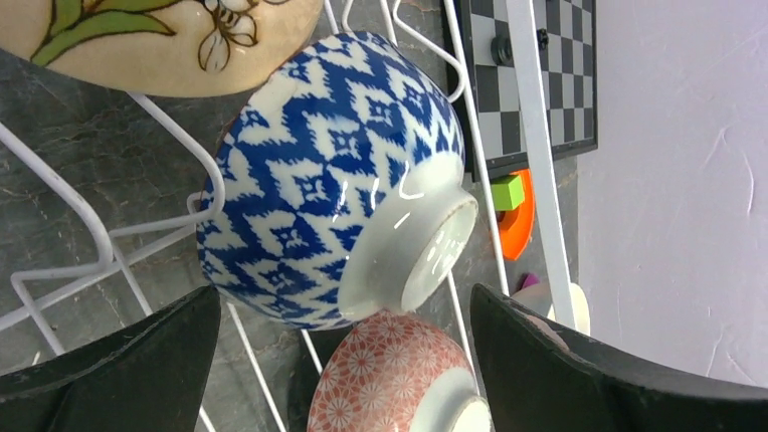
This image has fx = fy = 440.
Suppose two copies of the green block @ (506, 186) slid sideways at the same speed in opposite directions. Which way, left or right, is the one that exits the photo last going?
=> left
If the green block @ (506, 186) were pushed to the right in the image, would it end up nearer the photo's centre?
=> no
